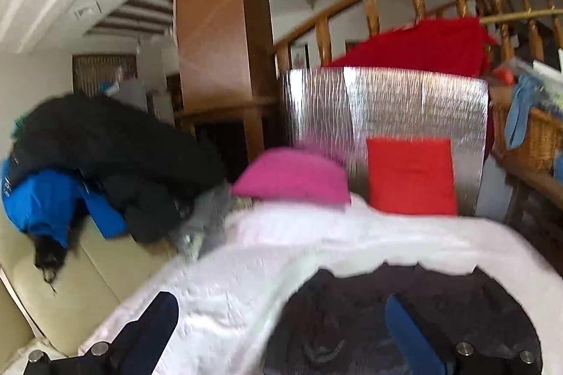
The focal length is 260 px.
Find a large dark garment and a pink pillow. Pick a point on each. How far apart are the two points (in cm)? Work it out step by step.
Large dark garment: pixel (331, 344), depth ≈ 36.5 cm
Pink pillow: pixel (289, 174), depth ≈ 83.3 cm
Difference in the image plane ≈ 35.0 cm
Depth difference = 83.3 - 36.5 = 46.8 cm
Total distance = √(difference in the image plane² + depth difference²) = √(35.0² + 46.8²) = 58.4 cm
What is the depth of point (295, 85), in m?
1.091
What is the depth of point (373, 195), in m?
1.002
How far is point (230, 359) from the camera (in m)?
0.414
